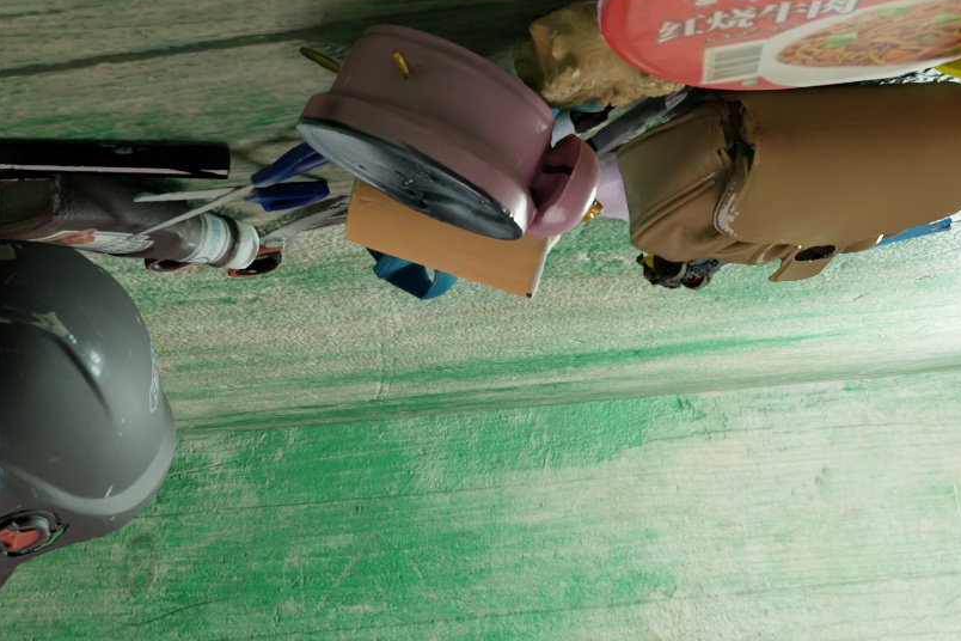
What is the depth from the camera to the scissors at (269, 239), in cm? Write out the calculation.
Opposite edges: (148, 270), (348, 202)
Physical span parallel to the image plane ≈ 16.7 cm
Span in pixels = √((348 − 148)² + (270 − 202)²) = 211 px
Focal length ≈ 1100 px
Depth = focal length × physical span / span in pixels = 1100 × 16.7 / 211 = 87.1 cm
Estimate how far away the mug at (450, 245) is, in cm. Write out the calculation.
Opposite edges: (347, 212), (543, 268)
Physical span parallel to the image plane ≈ 12.6 cm
Span in pixels = √((543 − 347)² + (268 − 212)²) = 204 px
Depth = focal length × physical span / span in pixels = 1100 × 12.6 / 204 = 67.9 cm
